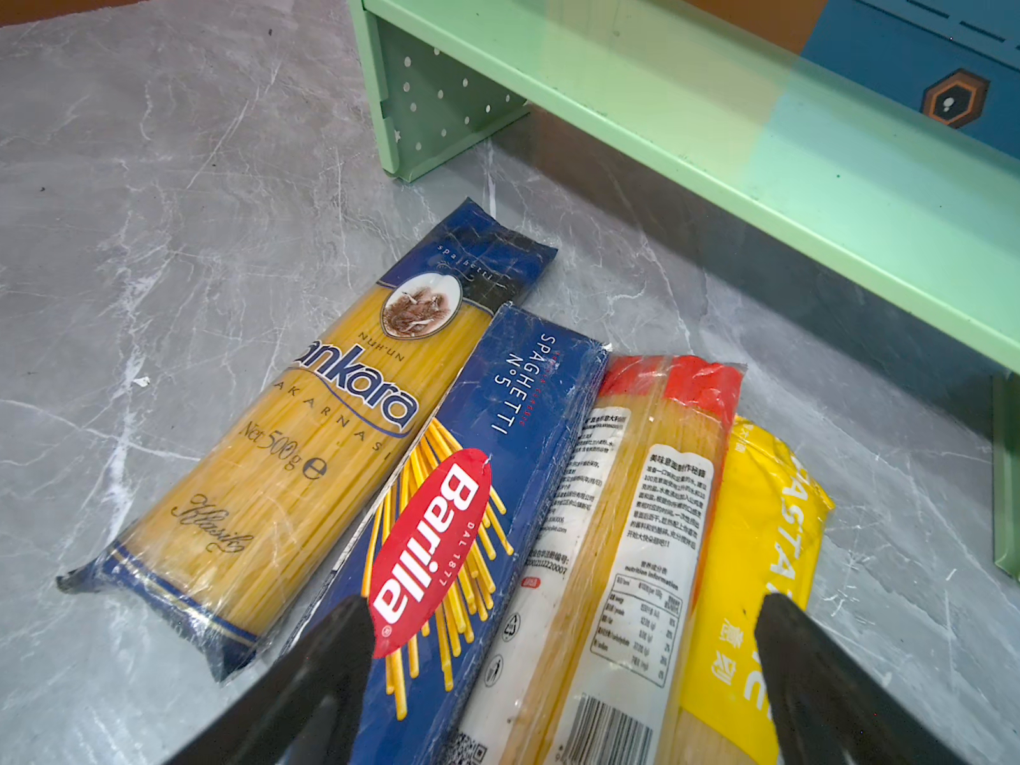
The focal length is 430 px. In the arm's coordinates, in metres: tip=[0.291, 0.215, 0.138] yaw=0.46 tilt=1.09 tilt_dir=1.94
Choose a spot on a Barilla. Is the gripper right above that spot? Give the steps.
Barilla: pixel (478, 530)
Spot straight below the gripper: (528, 649)
Gap right in the picture ≈ -0.023 m
Gap up in the picture ≈ 0.041 m
Picture right, in the arm's axes = (cos(yaw), sin(yaw)) = (cos(0.46), sin(0.46)) = (0.896, 0.444)
Picture up, in the arm's axes = (-sin(yaw), cos(yaw)) = (-0.444, 0.896)
Move = gap right × picture right + gap up × picture up = -0.023 × (0.896, 0.444) + 0.041 × (-0.444, 0.896) = (-0.039, 0.027) m
New position = tip + move = (0.291, 0.215) + (-0.039, 0.027) = (0.252, 0.242) m
Length of the move = √((-0.039)² + 0.027²) = 0.047 m
Lined up (within 0.02 m)? 0.047 ≥ 0.02, so no
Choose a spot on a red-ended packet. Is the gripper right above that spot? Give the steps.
Red-ended packet: pixel (642, 504)
Spot straight below the gripper: (528, 649)
Gap right in the picture ≈ 0.049 m
Gap up in the picture ≈ 0.053 m
Picture right, in the arm's axes = (cos(yaw), sin(yaw)) = (cos(0.46), sin(0.46)) = (0.896, 0.444)
Picture up, in the arm's axes = (-sin(yaw), cos(yaw)) = (-0.444, 0.896)
Move = gap right × picture right + gap up × picture up = 0.049 × (0.896, 0.444) + 0.053 × (-0.444, 0.896) = (0.020, 0.069) m
New position = tip + move = (0.291, 0.215) + (0.020, 0.069) = (0.311, 0.284) m
Length of the move = √(0.020² + 0.069²) = 0.072 m
Lined up (within 0.02 m)? 0.072 ≥ 0.02, so no
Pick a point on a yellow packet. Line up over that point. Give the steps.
Yellow packet: pixel (768, 530)
Spot straight below the gripper: (528, 649)
Gap right in the picture ≈ 0.120 m
Gap up in the picture ≈ 0.048 m
Picture right, in the arm's axes = (cos(yaw), sin(yaw)) = (cos(0.46), sin(0.46)) = (0.896, 0.444)
Picture up, in the arm's axes = (-sin(yaw), cos(yaw)) = (-0.444, 0.896)
Move = gap right × picture right + gap up × picture up = 0.120 × (0.896, 0.444) + 0.048 × (-0.444, 0.896) = (0.086, 0.096) m
New position = tip + move = (0.291, 0.215) + (0.086, 0.096) = (0.377, 0.311) m
Length of the move = √(0.086² + 0.096²) = 0.129 m
Already lined up (within 0.02 m)? 0.129 ≥ 0.02, so no
